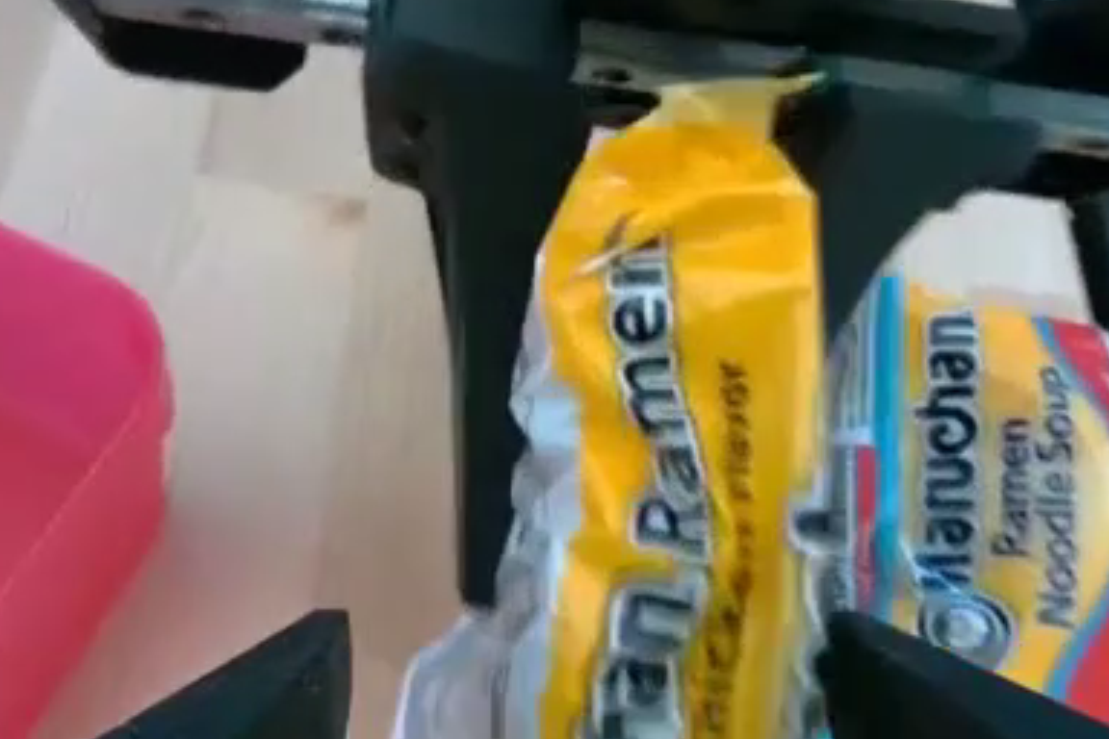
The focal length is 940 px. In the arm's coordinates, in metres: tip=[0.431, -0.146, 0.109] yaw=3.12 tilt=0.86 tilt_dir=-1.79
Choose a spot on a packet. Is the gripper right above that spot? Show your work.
Packet: at (677, 474)
Where the gripper would land: (582, 646)
Error right in the picture: about 0.004 m
Error up in the picture: about 0.011 m
Picture right, in the arm's axes = (cos(yaw), sin(yaw)) = (cos(3.12), sin(3.12)) = (-1.000, 0.022)
Picture up, in the arm's axes = (-sin(yaw), cos(yaw)) = (-0.022, -1.000)
Move = error right * picture right + error up * picture up = 0.004 * (-1.000, 0.022) + 0.011 * (-0.022, -1.000) = (-0.004, -0.011) m
Target = tip + move = (0.431, -0.146) + (-0.004, -0.011) = (0.427, -0.157) m
Length of the move = sqrt((-0.004)^2 + (-0.011)^2) = 0.012 m
Lined up (within 0.02 m)? 0.012 < 0.02, so yes
